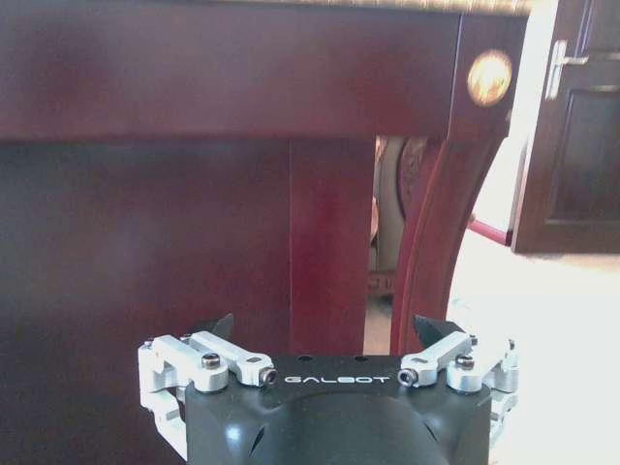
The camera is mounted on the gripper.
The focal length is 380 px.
Q1. Is the point at (165, 328) nearer to the point the photo was taken from than the point at (343, 332)? Reply YES or NO.
A1. YES.

Q2. How far into the scene is the point at (573, 171), counting from the camera? Roughly is fine.
A2. It's 1.88m away.

Q3. The point at (573, 171) from the point at (530, 219), distance? Roughly is fine.
A3. The distance is about 0.30m.

Q4. With the point at (343, 295) as zero, what's the depth of the point at (597, 95)? Roughly is fine.
A4. It's 0.90m deeper.

Q5. I'm wondering how far the point at (343, 295) is from the point at (343, 332). Roughly is fine.
A5. It comes to 0.09m.

Q6. Which would the camera see as farther away: the point at (276, 306) or the point at (530, 219)?
A6. The farther one is the point at (530, 219).

